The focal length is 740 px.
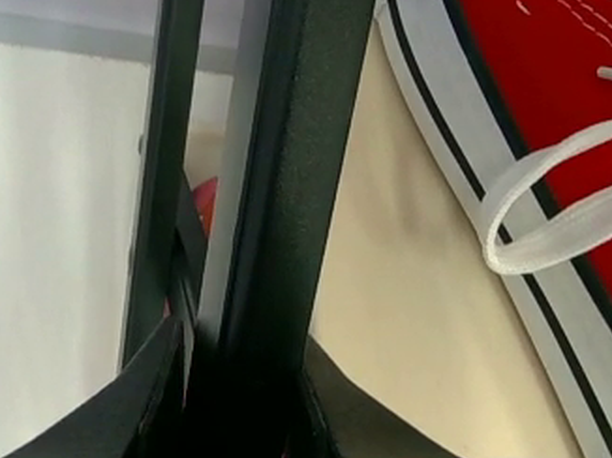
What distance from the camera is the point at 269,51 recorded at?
0.10 m

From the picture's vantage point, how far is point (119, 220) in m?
0.40

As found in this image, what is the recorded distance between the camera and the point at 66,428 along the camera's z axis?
89mm

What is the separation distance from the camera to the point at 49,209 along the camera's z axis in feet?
1.27

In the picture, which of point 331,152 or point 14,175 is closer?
point 331,152

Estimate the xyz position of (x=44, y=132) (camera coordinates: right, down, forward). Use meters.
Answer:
(-0.147, -0.054, 0.405)

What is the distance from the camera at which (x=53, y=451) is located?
8.1 centimetres

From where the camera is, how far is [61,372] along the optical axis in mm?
353

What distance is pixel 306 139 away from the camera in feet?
0.33

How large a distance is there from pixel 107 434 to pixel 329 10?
2.36 inches

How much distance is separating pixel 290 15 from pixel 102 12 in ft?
1.24

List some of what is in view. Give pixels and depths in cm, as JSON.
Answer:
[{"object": "shoe shelf", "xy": [284, 77], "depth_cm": 9.6}, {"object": "black metal shelf post", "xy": [276, 173], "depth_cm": 10.0}]

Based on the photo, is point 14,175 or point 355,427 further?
point 14,175

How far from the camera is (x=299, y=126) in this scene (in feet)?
0.33

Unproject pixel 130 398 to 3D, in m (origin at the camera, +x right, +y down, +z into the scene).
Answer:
(-0.024, 0.024, 0.100)

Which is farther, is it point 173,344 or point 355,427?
point 173,344

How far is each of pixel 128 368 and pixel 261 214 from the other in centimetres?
3.5
